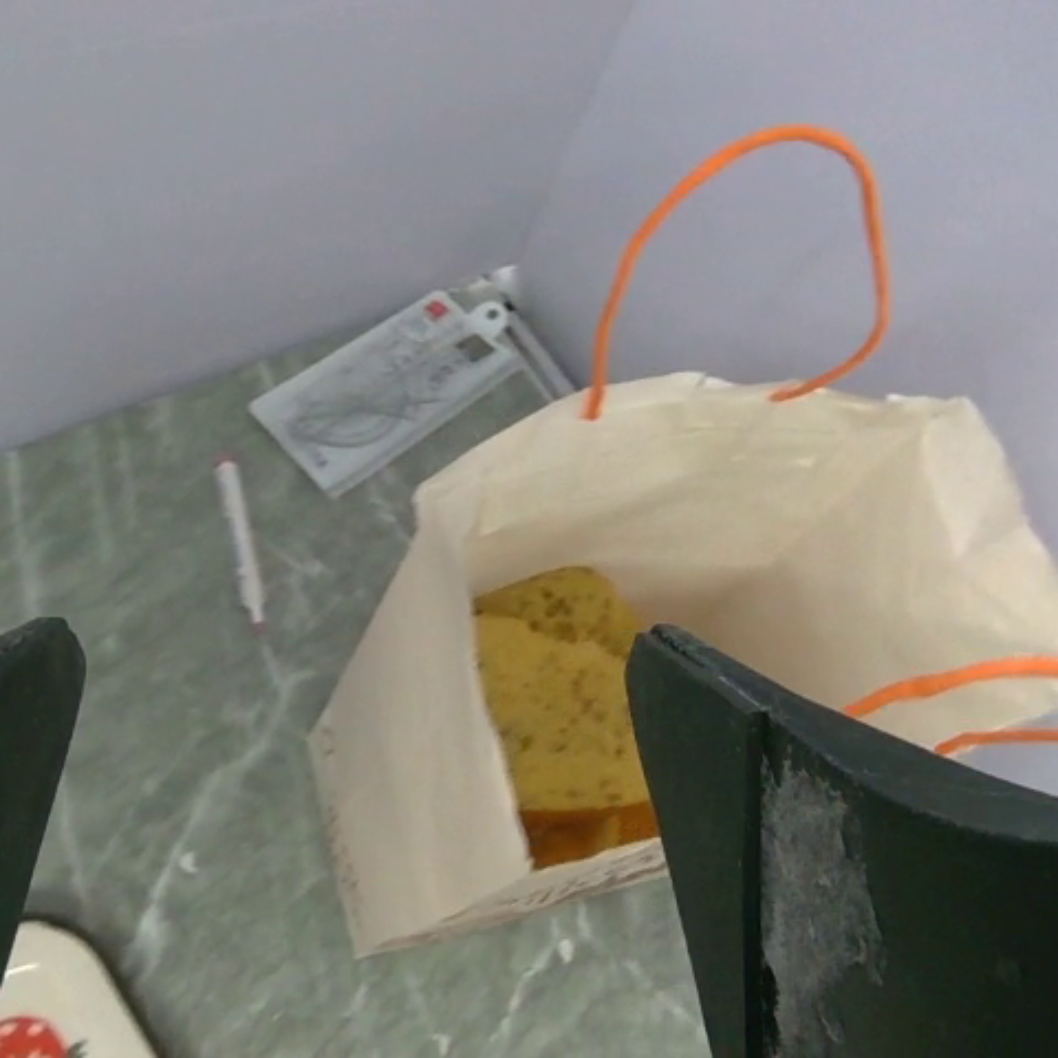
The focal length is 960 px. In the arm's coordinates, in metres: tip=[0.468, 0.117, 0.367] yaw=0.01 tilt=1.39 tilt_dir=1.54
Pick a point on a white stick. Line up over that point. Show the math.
White stick: at (223, 468)
Going straight down, the gripper lands at: (231, 925)
Offset right in the image ≈ -0.024 m
Offset up in the image ≈ 0.250 m
Image right, in the arm's axes = (cos(yaw), sin(yaw)) = (cos(0.01), sin(0.01)) = (1.000, 0.010)
Image up, in the arm's axes = (-sin(yaw), cos(yaw)) = (-0.010, 1.000)
Move = offset right * image right + offset up * image up = -0.024 * (1.000, 0.010) + 0.250 * (-0.010, 1.000) = (-0.026, 0.250) m
New position = tip + move = (0.468, 0.117) + (-0.026, 0.250) = (0.442, 0.367) m
Length of the move = sqrt((-0.026)^2 + 0.250^2) = 0.251 m
Already lined up (within 0.02 m)? 0.251 >= 0.02, so no
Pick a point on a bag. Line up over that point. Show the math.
Bag: at (794, 516)
Going straight down, the gripper lands at: (231, 925)
Offset right in the image ≈ 0.212 m
Offset up in the image ≈ 0.143 m
Image right, in the arm's axes = (cos(yaw), sin(yaw)) = (cos(0.01), sin(0.01)) = (1.000, 0.010)
Image up, in the arm's axes = (-sin(yaw), cos(yaw)) = (-0.010, 1.000)
Move = offset right * image right + offset up * image up = 0.212 * (1.000, 0.010) + 0.143 * (-0.010, 1.000) = (0.211, 0.145) m
New position = tip + move = (0.468, 0.117) + (0.211, 0.145) = (0.679, 0.262) m
Length of the move = sqrt(0.211^2 + 0.145^2) = 0.256 m
Already lined up (within 0.02 m)? 0.256 >= 0.02, so no
